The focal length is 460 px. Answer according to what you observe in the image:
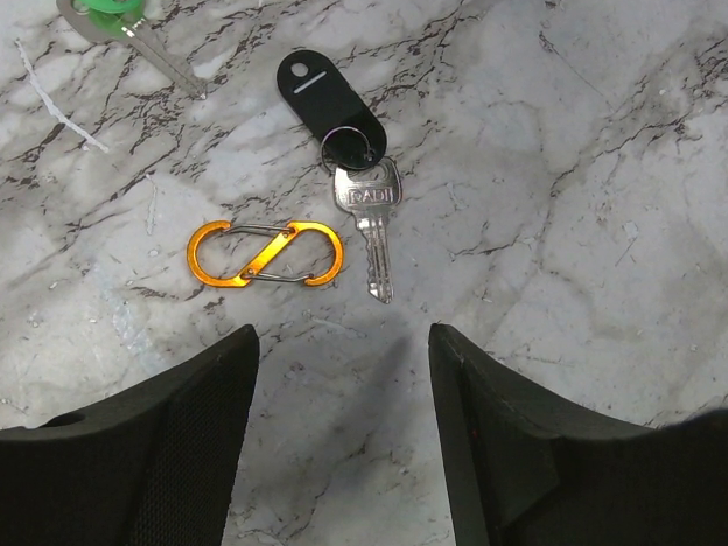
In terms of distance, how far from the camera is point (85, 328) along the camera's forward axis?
145mm

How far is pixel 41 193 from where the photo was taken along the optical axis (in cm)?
14.4

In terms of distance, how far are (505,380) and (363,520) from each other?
98mm

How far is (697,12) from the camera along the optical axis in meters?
0.203

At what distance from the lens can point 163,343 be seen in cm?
14.9

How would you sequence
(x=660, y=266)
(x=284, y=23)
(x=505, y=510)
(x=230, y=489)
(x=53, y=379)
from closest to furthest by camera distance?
(x=505, y=510) < (x=230, y=489) < (x=53, y=379) < (x=284, y=23) < (x=660, y=266)

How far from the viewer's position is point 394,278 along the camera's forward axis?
16.7 centimetres

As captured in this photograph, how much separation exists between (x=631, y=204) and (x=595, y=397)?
8.2 cm

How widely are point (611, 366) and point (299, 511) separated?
0.442 feet

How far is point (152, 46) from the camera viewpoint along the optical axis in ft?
0.500

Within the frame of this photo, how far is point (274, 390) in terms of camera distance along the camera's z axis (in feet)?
0.513

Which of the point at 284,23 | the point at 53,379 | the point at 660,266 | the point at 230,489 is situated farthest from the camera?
the point at 660,266

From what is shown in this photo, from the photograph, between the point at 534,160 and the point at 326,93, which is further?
the point at 534,160

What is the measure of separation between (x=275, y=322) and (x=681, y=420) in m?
0.175

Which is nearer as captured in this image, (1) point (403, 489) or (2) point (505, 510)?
(2) point (505, 510)

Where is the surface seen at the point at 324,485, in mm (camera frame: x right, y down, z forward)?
(-14, 74, 158)

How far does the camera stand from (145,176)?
151 mm

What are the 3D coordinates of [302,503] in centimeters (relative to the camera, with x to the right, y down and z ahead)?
(-2.1, 8.0, 15.6)

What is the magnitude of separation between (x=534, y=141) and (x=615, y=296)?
0.236 ft

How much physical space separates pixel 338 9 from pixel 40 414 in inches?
6.69

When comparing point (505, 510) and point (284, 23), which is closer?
point (505, 510)

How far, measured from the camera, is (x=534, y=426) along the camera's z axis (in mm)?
67

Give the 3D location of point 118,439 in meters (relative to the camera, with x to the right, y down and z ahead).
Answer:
(-0.034, 0.023, 0.063)
